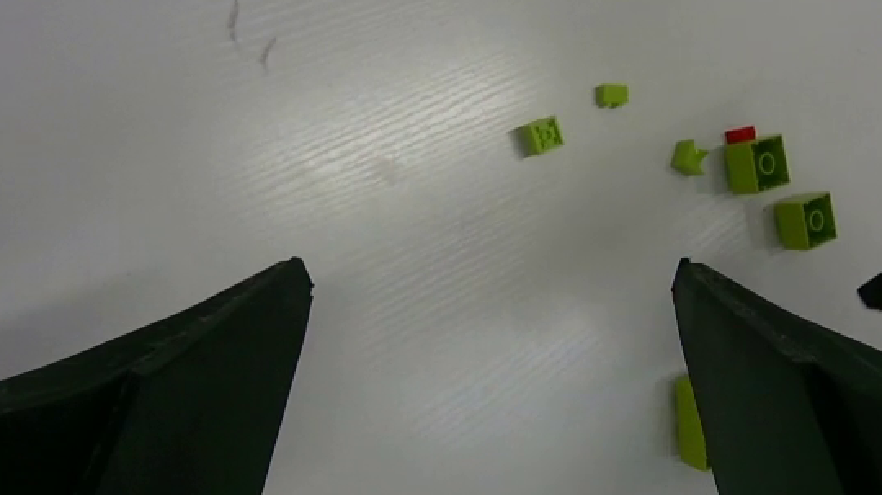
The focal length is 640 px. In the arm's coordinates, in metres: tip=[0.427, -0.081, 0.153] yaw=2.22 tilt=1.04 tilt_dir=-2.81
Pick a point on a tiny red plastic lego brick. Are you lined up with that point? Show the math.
Tiny red plastic lego brick: pixel (734, 136)
Where the gripper would land if lowered straight down: (345, 269)
Gap right in the image ≈ 0.239 m
Gap up in the image ≈ 0.078 m
Image right, in the arm's axes = (cos(yaw), sin(yaw)) = (cos(2.22), sin(2.22)) = (-0.605, 0.797)
Image up, in the arm's axes = (-sin(yaw), cos(yaw)) = (-0.797, -0.605)
Move = gap right × image right + gap up × image up = 0.239 × (-0.605, 0.797) + 0.078 × (-0.797, -0.605) = (-0.207, 0.143) m
Goal = tip + move = (0.427, -0.081) + (-0.207, 0.143) = (0.220, 0.062) m
Distance to move = √((-0.207)² + 0.143²) = 0.252 m
Lined up (within 0.02 m)? 0.252 ≥ 0.02, so no
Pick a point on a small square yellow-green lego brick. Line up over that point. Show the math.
Small square yellow-green lego brick: pixel (541, 133)
Where the gripper would land if lowered straight down: (345, 269)
Gap right in the image ≈ 0.094 m
Gap up in the image ≈ 0.066 m
Image right, in the arm's axes = (cos(yaw), sin(yaw)) = (cos(2.22), sin(2.22)) = (-0.605, 0.797)
Image up, in the arm's axes = (-sin(yaw), cos(yaw)) = (-0.797, -0.605)
Move = gap right × image right + gap up × image up = 0.094 × (-0.605, 0.797) + 0.066 × (-0.797, -0.605) = (-0.109, 0.035) m
Goal = tip + move = (0.427, -0.081) + (-0.109, 0.035) = (0.318, -0.046) m
Distance to move = √((-0.109)² + 0.035²) = 0.114 m
Lined up already (within 0.02 m)? 0.114 ≥ 0.02, so no
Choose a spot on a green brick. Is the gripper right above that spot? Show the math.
Green brick: pixel (807, 226)
Where the gripper would land if lowered straight down: (345, 269)
Gap right in the image ≈ 0.292 m
Gap up in the image ≈ 0.022 m
Image right, in the arm's axes = (cos(yaw), sin(yaw)) = (cos(2.22), sin(2.22)) = (-0.605, 0.797)
Image up, in the arm's axes = (-sin(yaw), cos(yaw)) = (-0.797, -0.605)
Move = gap right × image right + gap up × image up = 0.292 × (-0.605, 0.797) + 0.022 × (-0.797, -0.605) = (-0.194, 0.219) m
Goal = tip + move = (0.427, -0.081) + (-0.194, 0.219) = (0.233, 0.138) m
Distance to move = √((-0.194)² + 0.219²) = 0.293 m
Lined up (within 0.02 m)? 0.293 ≥ 0.02, so no
